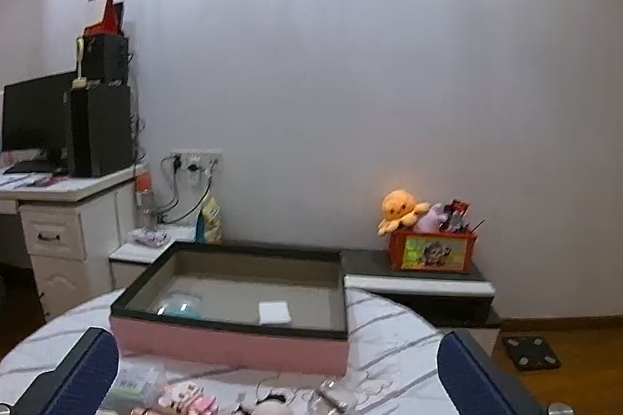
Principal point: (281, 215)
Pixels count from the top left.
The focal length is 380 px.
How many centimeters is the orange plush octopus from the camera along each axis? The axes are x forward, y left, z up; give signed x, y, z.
(135.6, -46.6, 5.5)
